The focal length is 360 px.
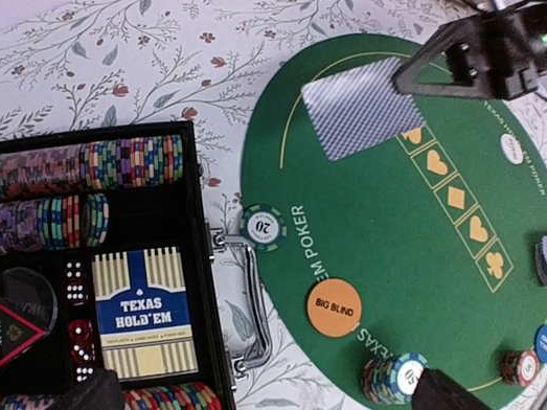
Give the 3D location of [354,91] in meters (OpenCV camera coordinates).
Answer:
(0.070, -0.098, 0.293)

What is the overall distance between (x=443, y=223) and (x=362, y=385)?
187mm

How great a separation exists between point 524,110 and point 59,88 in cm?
66.4

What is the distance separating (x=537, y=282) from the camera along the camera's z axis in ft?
1.180

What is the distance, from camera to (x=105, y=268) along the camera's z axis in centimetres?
22.7

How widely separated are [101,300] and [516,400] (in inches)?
17.02

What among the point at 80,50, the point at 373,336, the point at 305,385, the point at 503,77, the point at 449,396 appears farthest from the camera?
the point at 80,50

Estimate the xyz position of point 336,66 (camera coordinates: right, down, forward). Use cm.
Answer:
(7.3, -16.1, 38.9)

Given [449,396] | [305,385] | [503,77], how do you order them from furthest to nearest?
[305,385] > [503,77] > [449,396]

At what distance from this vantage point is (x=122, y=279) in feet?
0.751

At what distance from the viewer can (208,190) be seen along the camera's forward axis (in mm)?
299

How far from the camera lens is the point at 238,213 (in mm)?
298

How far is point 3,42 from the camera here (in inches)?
11.74

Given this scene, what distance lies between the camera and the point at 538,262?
0.365 meters

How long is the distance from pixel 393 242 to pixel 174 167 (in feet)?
0.686

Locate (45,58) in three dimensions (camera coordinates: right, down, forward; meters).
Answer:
(-0.242, -0.158, 0.305)

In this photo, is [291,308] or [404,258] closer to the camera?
[291,308]

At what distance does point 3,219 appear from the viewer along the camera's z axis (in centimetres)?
20.4

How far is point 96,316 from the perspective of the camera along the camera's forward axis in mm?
217

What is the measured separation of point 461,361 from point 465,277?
8.7 centimetres

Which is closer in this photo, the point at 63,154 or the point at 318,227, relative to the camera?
the point at 63,154

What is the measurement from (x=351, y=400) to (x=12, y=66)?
468mm

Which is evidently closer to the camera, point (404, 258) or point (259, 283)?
point (259, 283)
